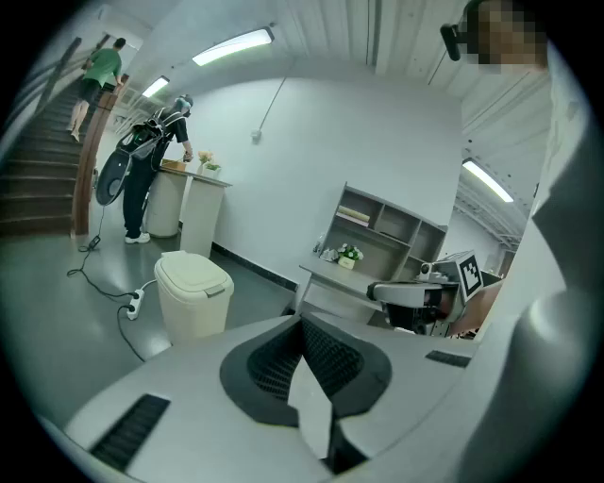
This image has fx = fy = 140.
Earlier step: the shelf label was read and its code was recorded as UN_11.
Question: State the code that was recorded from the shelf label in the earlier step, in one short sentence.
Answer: The recorded code was UN_11.

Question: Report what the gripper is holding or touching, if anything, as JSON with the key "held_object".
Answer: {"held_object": "flat white object"}

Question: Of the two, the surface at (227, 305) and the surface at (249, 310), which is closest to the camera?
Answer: the surface at (227, 305)

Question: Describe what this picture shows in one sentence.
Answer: A fisheye view from a gripper shows a room with a cream lidded bin, a desk with shelves, a person standing at a counter and another person on a staircase.

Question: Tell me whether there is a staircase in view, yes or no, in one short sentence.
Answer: Yes, there is a staircase in view.

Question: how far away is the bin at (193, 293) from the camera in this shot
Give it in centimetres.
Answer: approx. 33.2cm

